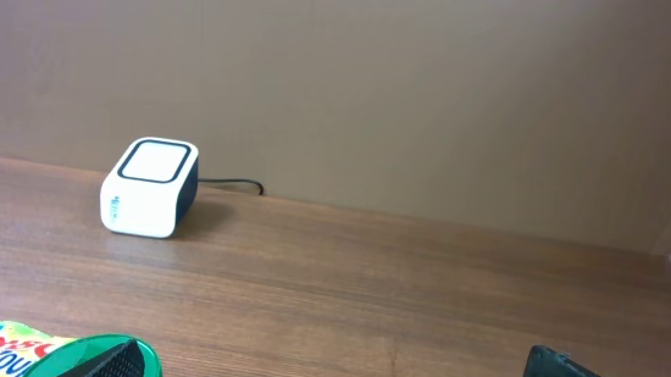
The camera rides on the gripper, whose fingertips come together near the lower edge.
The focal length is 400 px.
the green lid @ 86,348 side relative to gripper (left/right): Left
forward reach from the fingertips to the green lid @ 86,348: 3.5 in
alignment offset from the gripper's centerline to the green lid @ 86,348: Left: 5.2 in and down: 3.1 in
